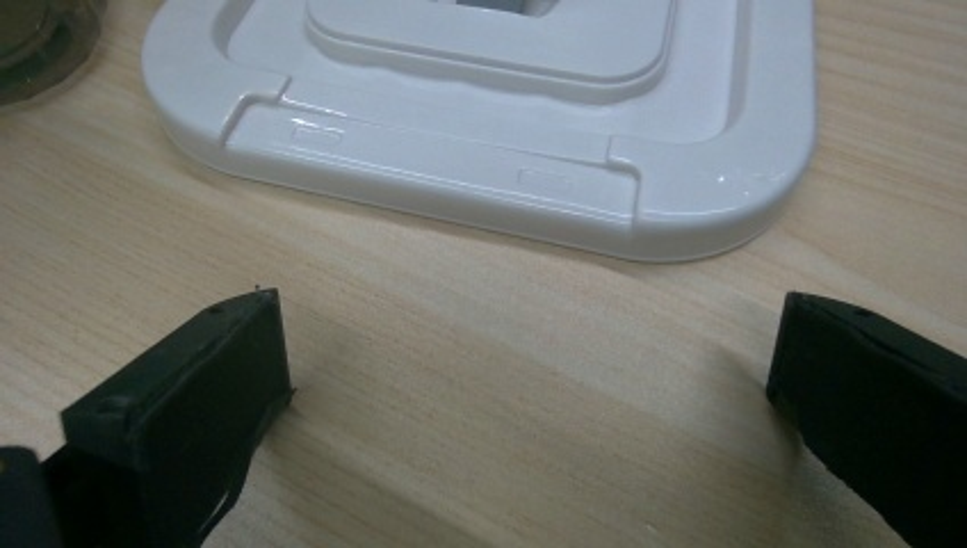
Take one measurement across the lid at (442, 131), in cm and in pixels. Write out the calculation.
True size: about 15.0 cm
Edges: (169, 131), (813, 131)
Size in the image = 813 - 169 = 644 px
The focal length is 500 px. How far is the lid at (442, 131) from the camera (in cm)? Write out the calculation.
Distance from the camera = focal length * true size / size in the image = 500 * 15.0 / 644 = 11.6 cm
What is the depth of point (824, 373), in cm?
7.2
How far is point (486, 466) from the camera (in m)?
0.091
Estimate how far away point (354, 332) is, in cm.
10.3
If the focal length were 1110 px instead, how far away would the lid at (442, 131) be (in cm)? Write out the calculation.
Distance from the camera = focal length * true size / size in the image = 1110 * 15.0 / 644 = 25.9 cm
